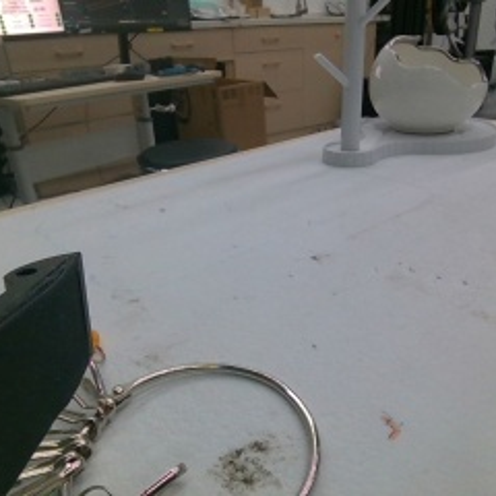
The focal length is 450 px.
Give me the width of the white bowl near column 426, row 87, please.
[a] 12.5 centimeters
[b] 20.2 centimeters

a

Please report the distance between the lens and the white bowl near column 426, row 87.
[a] 17.1 centimeters
[b] 82.6 centimeters
[c] 48.9 centimeters
[d] 28.9 centimeters

c

